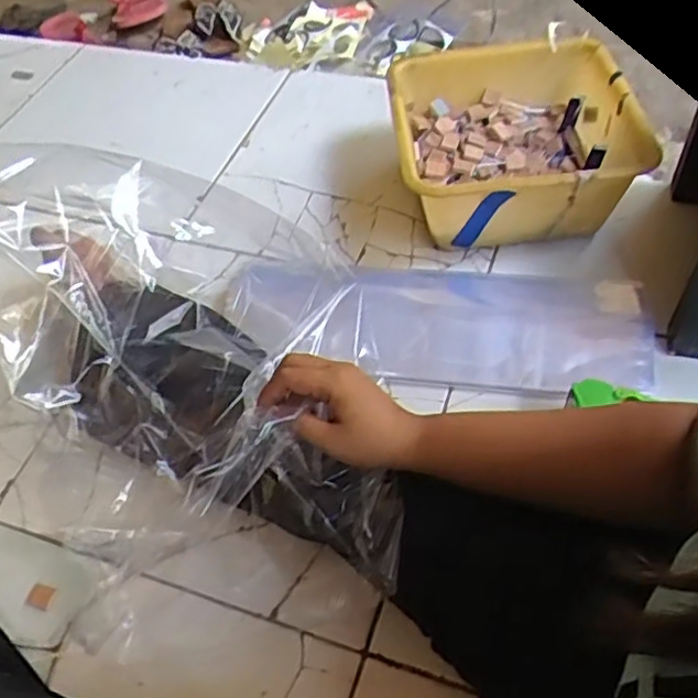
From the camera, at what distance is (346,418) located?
1.663 ft

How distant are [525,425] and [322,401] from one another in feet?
0.477

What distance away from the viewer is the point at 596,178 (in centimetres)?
75.7

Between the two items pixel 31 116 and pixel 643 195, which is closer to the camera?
pixel 643 195

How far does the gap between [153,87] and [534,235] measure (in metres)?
0.744

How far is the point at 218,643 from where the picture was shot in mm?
622

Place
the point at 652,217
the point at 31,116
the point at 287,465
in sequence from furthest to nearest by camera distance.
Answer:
the point at 31,116, the point at 652,217, the point at 287,465

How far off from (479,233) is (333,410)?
1.325 feet

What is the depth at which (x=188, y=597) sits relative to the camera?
643mm

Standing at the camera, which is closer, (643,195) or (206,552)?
(206,552)

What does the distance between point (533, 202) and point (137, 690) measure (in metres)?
0.622

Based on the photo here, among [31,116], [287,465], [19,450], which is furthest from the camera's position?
[31,116]

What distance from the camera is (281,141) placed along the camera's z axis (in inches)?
42.57

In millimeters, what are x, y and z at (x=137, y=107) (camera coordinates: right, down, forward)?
(-378, -431, 1269)

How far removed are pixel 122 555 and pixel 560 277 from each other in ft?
1.800

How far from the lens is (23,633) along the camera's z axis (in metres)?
0.641

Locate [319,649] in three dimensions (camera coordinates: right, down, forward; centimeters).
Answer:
(-2.5, 25.7, 60.9)

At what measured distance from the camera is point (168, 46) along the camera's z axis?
4.311 feet

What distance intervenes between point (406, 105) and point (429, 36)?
0.572 m

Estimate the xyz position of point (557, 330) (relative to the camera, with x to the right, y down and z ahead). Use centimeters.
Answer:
(22.5, -2.0, 76.8)

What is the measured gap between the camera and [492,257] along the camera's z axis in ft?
2.816

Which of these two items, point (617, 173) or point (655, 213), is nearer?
point (617, 173)

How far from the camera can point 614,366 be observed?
0.724 meters
